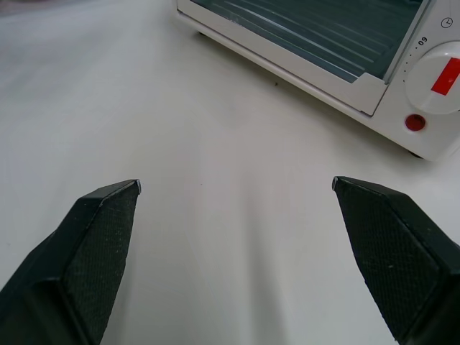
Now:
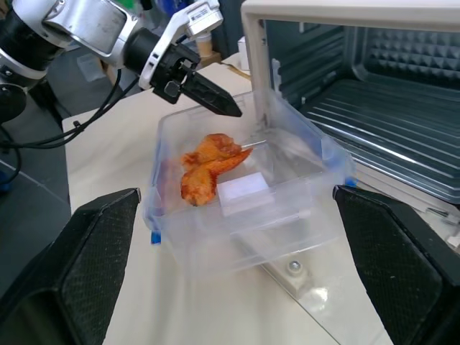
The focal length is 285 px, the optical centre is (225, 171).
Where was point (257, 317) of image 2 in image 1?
hidden
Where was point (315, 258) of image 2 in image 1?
[206, 155]
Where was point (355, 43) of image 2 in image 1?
out of view
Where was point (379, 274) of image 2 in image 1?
on the gripper
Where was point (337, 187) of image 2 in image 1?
on the gripper
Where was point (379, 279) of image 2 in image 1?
on the gripper
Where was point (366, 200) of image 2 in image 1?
on the gripper
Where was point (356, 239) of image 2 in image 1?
on the gripper
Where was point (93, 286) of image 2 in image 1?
on the gripper
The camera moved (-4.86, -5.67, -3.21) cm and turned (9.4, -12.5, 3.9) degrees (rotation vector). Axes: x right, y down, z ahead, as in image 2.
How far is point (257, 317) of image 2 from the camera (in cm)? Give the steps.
Match in image 1: hidden, so can't triangulate
Depth ≈ 23.9 cm
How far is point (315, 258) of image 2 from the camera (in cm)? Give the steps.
Match in image 1: (206, 155)
Lens distortion: small
Corrected for the turn = (206, 155) rotated by (-9.4, 12.5, -3.9) degrees = (269, 201)
Shift in y = 201 − 258 = -57 px
Pixels from centre = 201 − 171 = 30 px
Depth = (focal length × move down − pixels from centre × move ahead) / shift = (285 × (-5.67) − 30 × (-3.21)) / (-57) = (-1615.95 − (-96.3)) / (-57) = -1519.65 / (-57) = 26.7 cm
